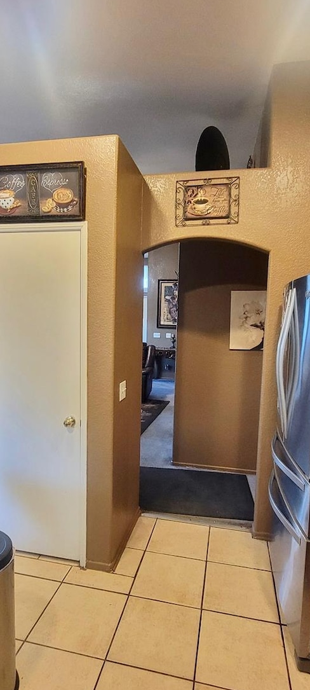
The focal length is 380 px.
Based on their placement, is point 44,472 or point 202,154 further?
point 202,154

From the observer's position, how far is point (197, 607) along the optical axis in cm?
210

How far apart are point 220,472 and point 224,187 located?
2.74m

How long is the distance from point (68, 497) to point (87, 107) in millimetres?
2982

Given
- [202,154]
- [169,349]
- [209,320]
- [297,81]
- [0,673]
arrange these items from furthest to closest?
[169,349]
[209,320]
[202,154]
[297,81]
[0,673]

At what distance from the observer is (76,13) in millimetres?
2086

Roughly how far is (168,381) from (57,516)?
23.4 feet

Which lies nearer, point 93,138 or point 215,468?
point 93,138

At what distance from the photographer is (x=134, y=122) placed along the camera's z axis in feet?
10.9

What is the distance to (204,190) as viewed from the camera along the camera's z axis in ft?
8.73

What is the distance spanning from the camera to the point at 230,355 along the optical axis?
12.8ft

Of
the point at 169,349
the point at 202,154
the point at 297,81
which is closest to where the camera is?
the point at 297,81

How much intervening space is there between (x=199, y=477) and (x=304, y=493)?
83.4 inches

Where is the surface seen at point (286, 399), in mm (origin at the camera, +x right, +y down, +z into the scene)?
(737, 305, 2109)

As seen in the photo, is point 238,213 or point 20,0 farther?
point 238,213

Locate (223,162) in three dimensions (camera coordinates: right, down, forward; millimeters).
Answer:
(530, -1401, 2954)

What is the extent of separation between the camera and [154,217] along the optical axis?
9.07ft

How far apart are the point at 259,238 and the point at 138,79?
4.58 feet

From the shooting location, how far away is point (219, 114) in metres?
3.14

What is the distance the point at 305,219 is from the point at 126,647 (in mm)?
2705

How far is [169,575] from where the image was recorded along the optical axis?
235 centimetres

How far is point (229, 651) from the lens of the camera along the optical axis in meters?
1.83

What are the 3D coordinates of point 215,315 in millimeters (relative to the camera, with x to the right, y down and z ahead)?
(627, -307, 3966)
